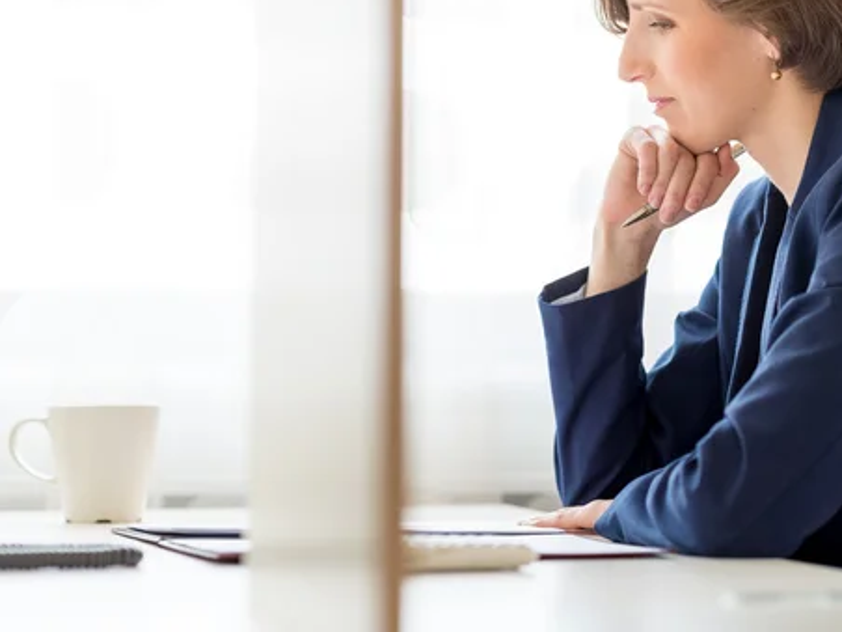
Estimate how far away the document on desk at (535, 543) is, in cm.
158.6
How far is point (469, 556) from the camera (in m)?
1.468
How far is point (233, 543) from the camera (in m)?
1.621
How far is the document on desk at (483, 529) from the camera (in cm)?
169.1
